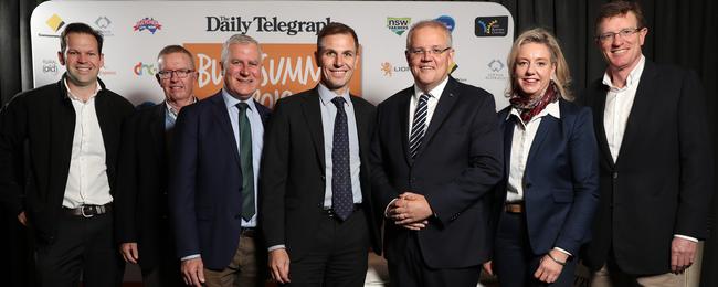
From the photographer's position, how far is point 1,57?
391 cm

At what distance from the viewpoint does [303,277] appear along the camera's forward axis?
2287 mm

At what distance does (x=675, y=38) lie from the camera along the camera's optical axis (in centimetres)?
420

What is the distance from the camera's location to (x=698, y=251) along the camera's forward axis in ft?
9.12

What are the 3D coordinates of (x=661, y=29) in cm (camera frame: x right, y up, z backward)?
(206, 78, -418)

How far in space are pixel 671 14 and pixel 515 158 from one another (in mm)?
2664

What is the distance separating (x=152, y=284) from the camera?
2801 millimetres

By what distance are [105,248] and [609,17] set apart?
7.78ft

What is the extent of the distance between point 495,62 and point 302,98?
1979mm

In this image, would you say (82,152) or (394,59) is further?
(394,59)

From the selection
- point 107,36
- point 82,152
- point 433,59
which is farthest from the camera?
point 107,36

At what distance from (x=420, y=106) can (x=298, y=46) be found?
5.79 feet

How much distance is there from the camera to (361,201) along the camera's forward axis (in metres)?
2.35

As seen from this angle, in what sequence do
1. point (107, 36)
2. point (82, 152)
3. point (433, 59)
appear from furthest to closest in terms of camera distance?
point (107, 36) > point (82, 152) > point (433, 59)

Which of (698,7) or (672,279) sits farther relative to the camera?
(698,7)

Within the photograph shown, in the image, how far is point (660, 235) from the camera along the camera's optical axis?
2.39 m

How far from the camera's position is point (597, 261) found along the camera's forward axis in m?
2.46

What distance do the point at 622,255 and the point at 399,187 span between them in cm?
97

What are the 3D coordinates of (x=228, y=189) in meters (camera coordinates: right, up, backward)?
(-0.50, -0.17, -2.33)

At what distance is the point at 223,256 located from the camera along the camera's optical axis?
233 centimetres

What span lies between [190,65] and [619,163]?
196 centimetres

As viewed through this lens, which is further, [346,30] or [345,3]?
[345,3]

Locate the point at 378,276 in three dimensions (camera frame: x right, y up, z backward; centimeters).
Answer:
(10, -66, -304)
